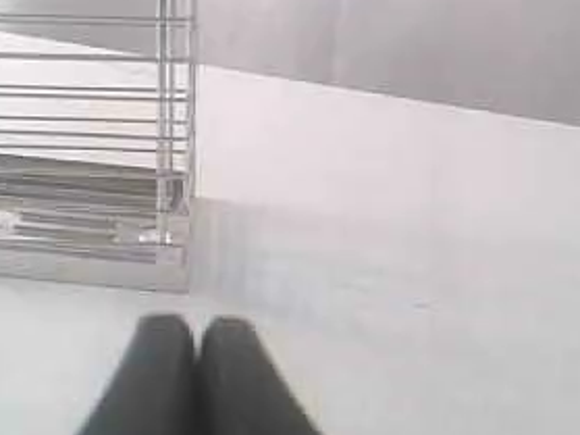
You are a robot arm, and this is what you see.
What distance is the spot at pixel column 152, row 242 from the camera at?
53.4 centimetres
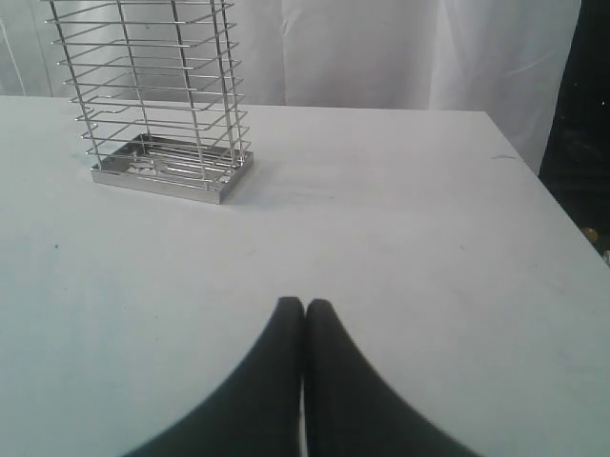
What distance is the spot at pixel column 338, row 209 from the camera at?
43.6 centimetres
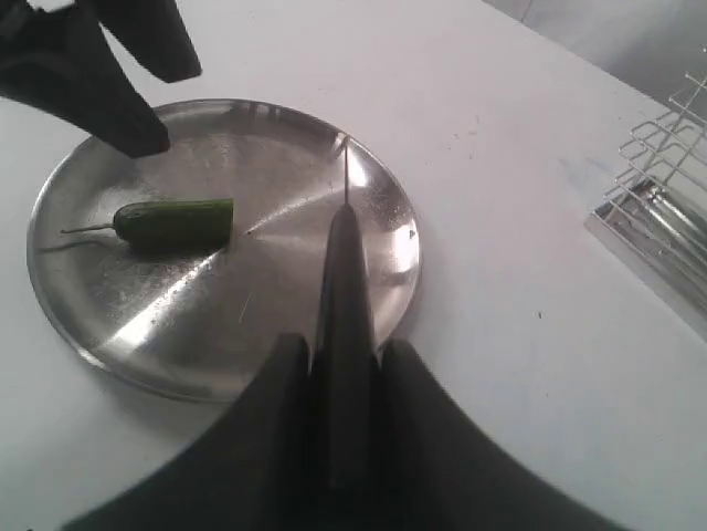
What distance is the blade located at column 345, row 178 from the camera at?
46.2 centimetres
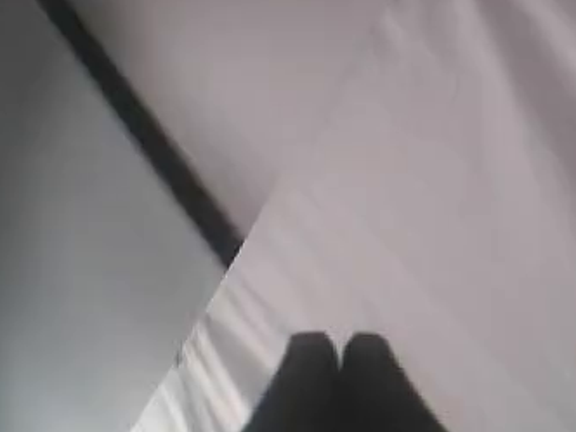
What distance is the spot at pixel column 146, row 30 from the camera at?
102.2 centimetres
